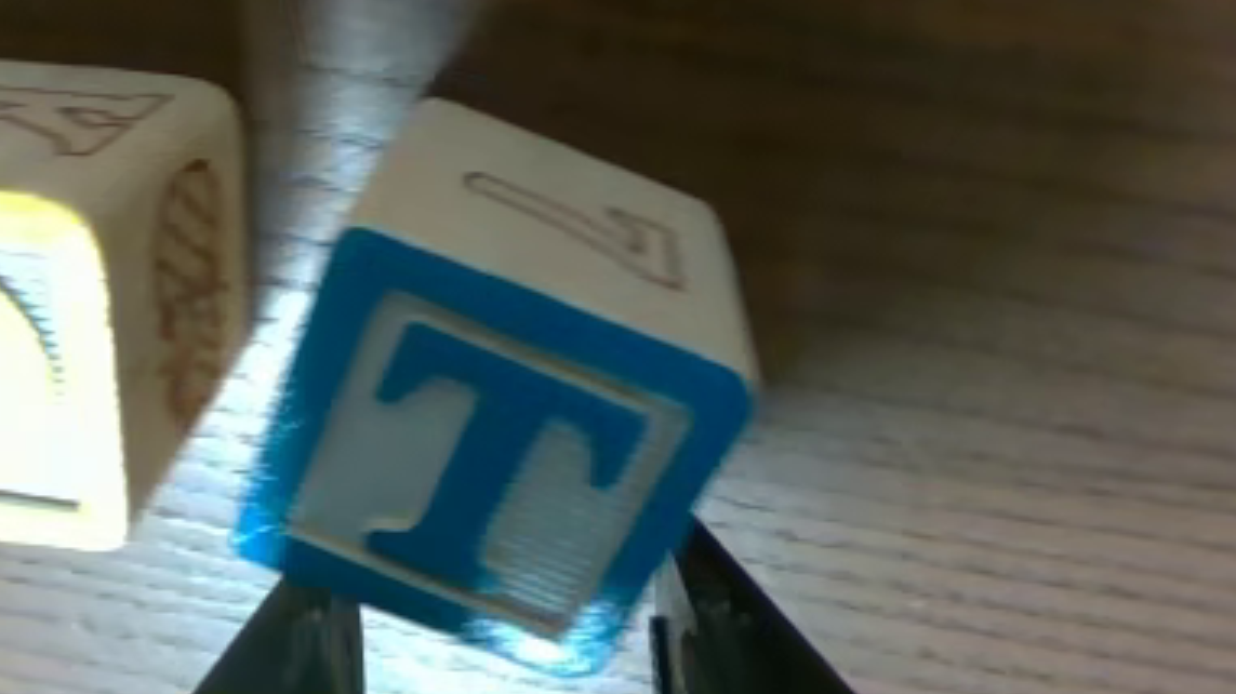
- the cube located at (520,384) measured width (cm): 2.9
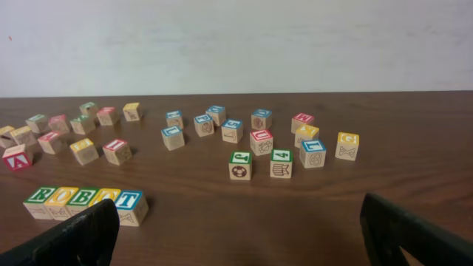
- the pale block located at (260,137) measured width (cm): 3.6
